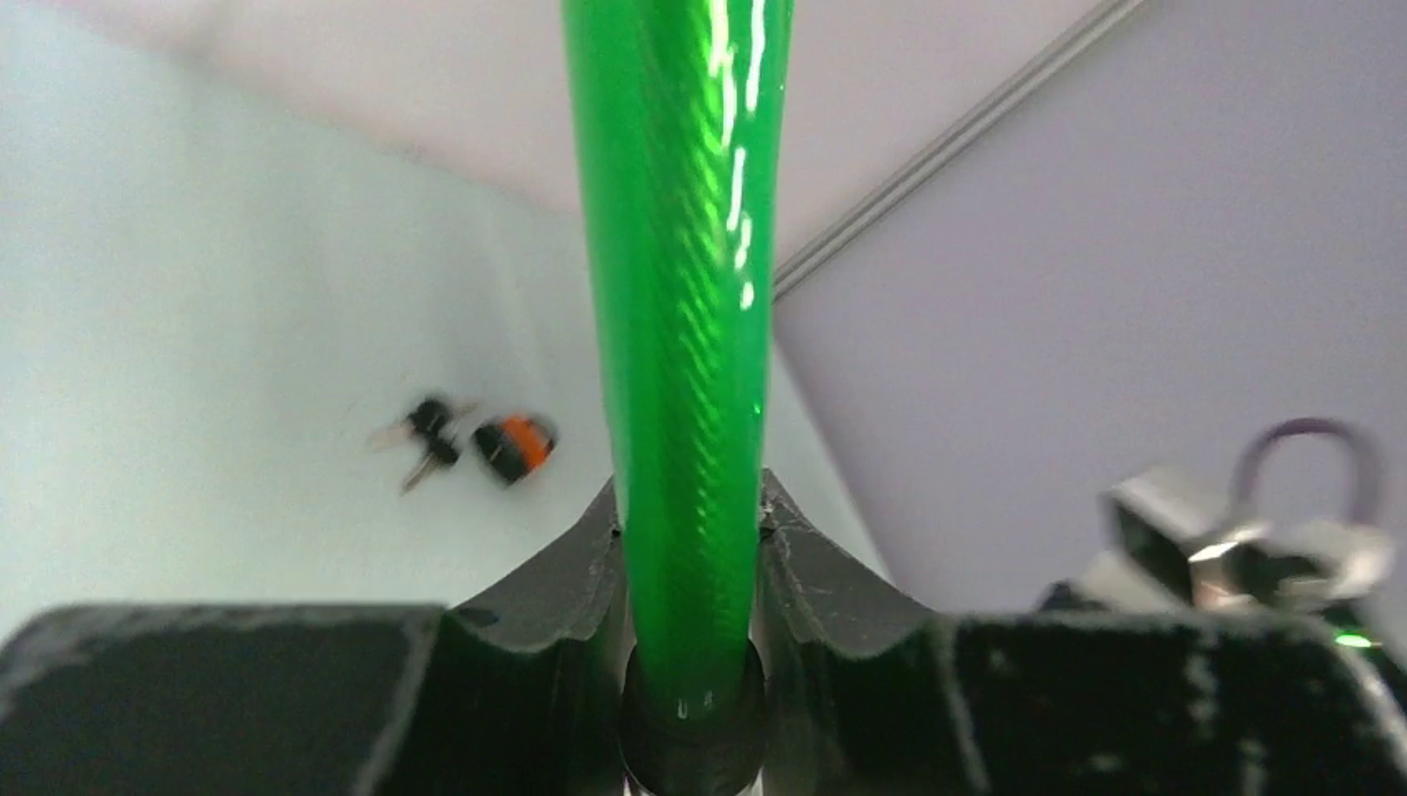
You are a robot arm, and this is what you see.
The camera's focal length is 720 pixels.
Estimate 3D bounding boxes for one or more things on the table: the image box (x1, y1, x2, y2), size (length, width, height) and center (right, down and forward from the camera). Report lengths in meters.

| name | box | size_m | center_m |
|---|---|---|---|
| black and orange object | [471, 415, 557, 486] | [0.071, 0.045, 0.023] | [-0.130, 0.036, 0.522] |

